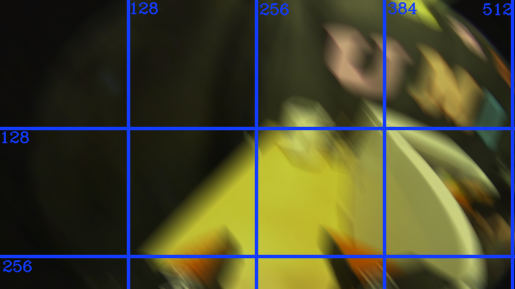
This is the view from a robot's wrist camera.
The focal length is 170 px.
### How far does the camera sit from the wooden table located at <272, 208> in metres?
0.353 m

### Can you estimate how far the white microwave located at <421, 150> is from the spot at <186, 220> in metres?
0.497 m

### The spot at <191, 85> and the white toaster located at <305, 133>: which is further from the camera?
The white toaster located at <305, 133>

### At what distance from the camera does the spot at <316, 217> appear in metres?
0.338 m

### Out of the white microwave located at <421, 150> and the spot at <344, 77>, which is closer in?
The white microwave located at <421, 150>

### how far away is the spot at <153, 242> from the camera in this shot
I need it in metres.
0.365 m

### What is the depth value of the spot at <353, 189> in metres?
0.359 m

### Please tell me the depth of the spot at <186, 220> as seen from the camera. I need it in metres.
0.294 m

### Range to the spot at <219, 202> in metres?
0.356 m

